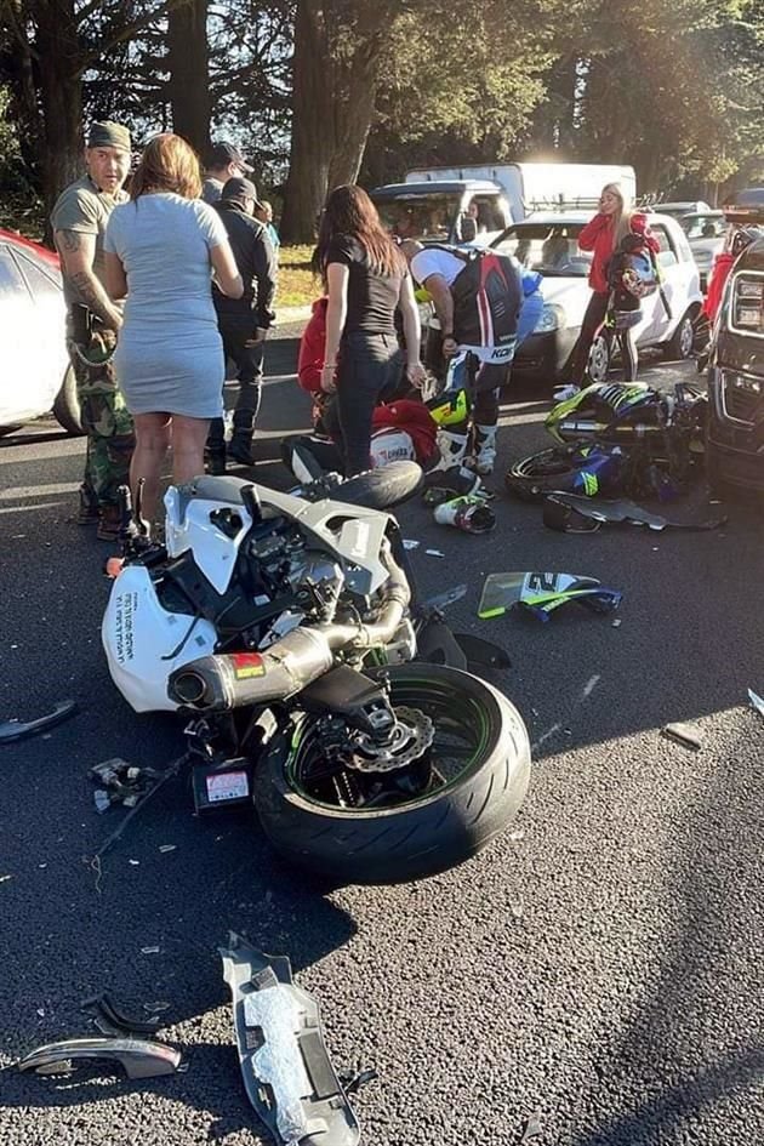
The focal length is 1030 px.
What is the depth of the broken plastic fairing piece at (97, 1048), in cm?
232.4
